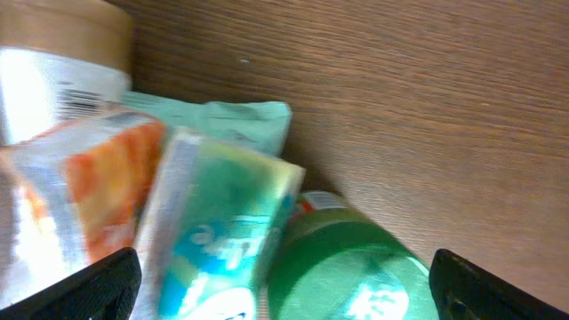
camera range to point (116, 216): 3.8 inches
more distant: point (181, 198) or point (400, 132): point (400, 132)
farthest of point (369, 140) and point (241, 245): point (369, 140)
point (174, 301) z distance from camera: 4.2 inches
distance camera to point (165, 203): 4.0 inches
